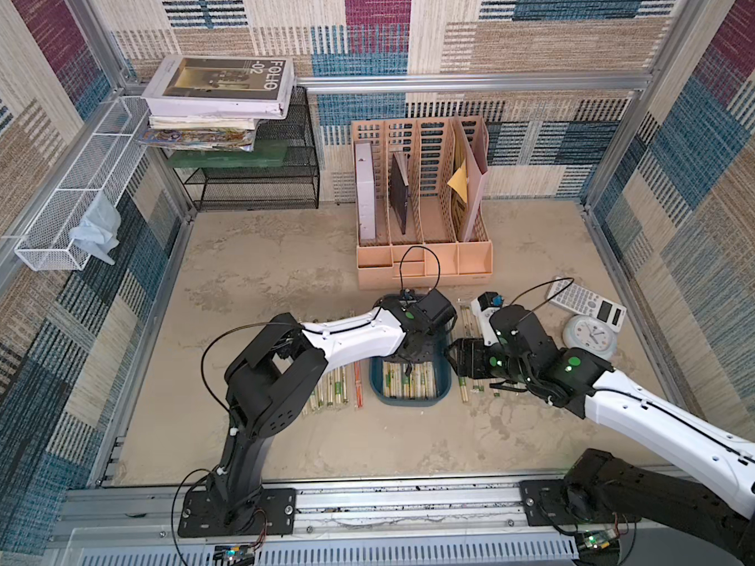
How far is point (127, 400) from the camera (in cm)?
93.9
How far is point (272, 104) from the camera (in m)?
0.817
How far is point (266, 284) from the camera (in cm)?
107.2
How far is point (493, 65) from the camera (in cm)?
95.3
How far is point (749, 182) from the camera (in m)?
0.739
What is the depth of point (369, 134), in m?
1.100
